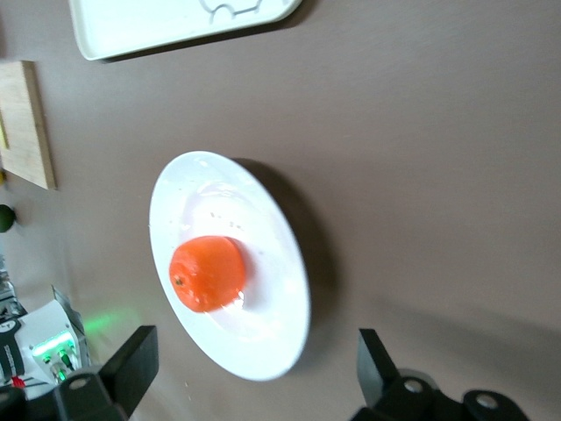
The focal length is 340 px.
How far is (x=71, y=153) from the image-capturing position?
591 millimetres

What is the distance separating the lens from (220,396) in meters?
0.44

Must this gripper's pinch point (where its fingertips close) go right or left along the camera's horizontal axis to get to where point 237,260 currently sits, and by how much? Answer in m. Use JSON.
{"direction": "left", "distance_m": 0.032}

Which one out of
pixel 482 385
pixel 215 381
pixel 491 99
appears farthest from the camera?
pixel 215 381

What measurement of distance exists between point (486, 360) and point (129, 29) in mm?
459

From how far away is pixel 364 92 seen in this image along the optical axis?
0.738 ft

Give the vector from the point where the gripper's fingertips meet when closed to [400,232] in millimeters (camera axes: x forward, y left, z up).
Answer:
(67, -91, 45)

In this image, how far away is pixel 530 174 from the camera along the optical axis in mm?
176

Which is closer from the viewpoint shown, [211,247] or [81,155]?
[211,247]

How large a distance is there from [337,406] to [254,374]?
0.08m

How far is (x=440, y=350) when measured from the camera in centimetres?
23.0

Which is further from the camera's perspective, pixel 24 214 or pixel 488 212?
pixel 24 214

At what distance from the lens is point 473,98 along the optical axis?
0.18 m

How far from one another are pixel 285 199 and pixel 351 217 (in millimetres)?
65

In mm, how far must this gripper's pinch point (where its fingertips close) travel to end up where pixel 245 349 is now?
197

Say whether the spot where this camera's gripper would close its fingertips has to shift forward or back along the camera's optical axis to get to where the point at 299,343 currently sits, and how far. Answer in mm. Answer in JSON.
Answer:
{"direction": "forward", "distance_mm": 109}

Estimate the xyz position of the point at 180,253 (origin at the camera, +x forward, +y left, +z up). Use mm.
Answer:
(307, 93, -38)

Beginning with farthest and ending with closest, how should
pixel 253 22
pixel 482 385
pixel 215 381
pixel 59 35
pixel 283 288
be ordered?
pixel 59 35 > pixel 215 381 > pixel 283 288 > pixel 253 22 > pixel 482 385

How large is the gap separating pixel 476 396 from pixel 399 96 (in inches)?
6.70

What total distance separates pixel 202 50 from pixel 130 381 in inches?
11.38

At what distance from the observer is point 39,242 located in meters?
0.89

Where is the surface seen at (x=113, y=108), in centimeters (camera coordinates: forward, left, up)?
(45.3, 22.8, 13.9)

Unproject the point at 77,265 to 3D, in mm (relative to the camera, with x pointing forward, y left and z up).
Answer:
(712, 434, -113)

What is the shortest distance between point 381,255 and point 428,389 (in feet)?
0.48

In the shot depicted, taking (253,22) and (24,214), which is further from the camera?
(24,214)

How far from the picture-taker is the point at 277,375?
0.964 feet

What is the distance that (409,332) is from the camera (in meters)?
0.24
